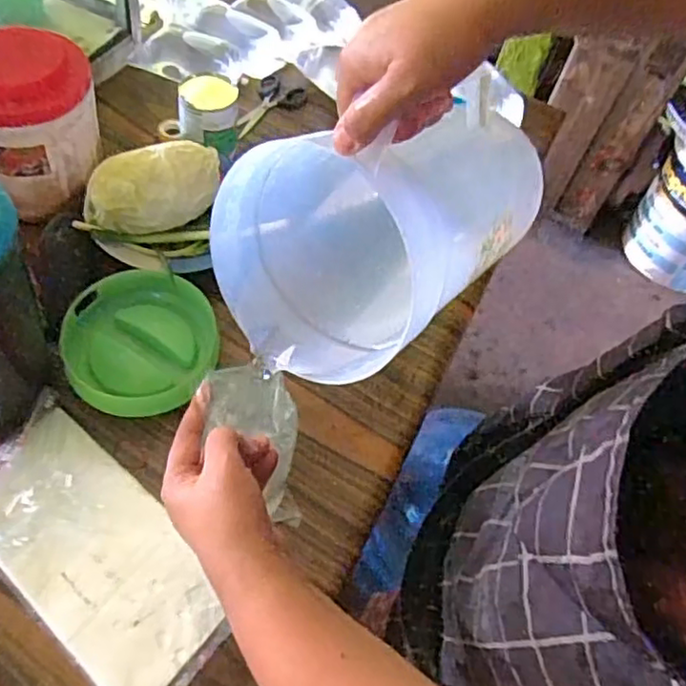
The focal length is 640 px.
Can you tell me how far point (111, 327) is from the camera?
65.7cm

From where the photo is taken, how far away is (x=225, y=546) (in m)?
0.363

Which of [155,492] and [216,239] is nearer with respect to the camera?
[216,239]

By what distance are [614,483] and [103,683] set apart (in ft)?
1.471

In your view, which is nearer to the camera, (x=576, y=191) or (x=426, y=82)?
(x=426, y=82)

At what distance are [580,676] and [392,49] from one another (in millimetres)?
276

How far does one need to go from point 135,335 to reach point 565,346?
43.03 inches

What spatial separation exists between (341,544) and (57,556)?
242 millimetres

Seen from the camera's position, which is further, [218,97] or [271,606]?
[218,97]

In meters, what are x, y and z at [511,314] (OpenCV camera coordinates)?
(0.395, -0.074, 1.573)

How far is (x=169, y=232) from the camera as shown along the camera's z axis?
0.712 m

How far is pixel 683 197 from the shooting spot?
151.1 cm

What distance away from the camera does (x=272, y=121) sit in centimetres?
89.2

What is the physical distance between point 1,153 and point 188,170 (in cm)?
19.9

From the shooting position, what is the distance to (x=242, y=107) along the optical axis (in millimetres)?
885

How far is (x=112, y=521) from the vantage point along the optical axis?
565mm

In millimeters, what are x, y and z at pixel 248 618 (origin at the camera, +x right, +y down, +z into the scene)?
(-51, 143, 353)

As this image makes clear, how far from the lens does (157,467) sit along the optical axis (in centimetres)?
60.9

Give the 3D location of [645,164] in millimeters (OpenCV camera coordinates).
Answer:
(692, -416, 1522)

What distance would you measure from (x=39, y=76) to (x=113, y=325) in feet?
0.882

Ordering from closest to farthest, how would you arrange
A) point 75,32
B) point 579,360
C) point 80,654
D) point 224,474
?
point 224,474, point 80,654, point 75,32, point 579,360

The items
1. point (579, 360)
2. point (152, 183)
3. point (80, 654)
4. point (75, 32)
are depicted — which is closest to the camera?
point (80, 654)

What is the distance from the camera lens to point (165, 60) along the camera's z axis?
3.005 ft
